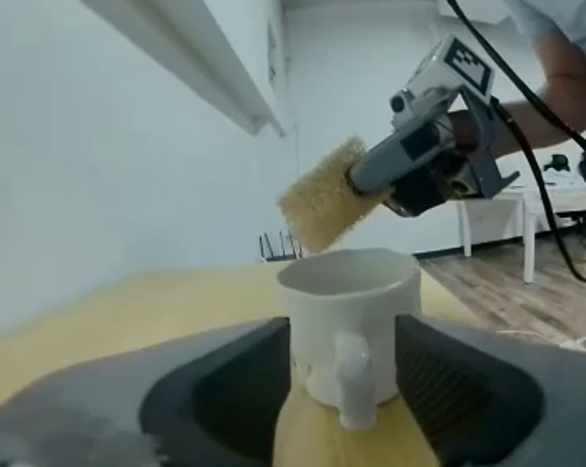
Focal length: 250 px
Input: What depth would a depth sensor at the camera report for the brush located at (325,195) in feet? Leave out the unit.
Output: 0.6
Input: From the camera's point of view, which is nearer: the spot at (250,12) or the spot at (283,110)?
Output: spot at (250,12)
Input: How far is the spot at (456,268) from where the picture was taken in feet? Leave out the unit.
Output: 6.1
Input: Find the depth of the spot at (360,231). Measure in feet. Leave out the unit.
Output: 7.7
Input: Which is nearest the camera out of the spot at (222,132) and the spot at (235,218)?
Output: spot at (222,132)
Input: Taking depth into account, what's the distance between the spot at (456,268) and the brush located at (325,195) in feet? Leave out the unit.
Output: 7.2
Input: The spot at (290,34) closer than 3.1 ft to the lens?
Output: nope
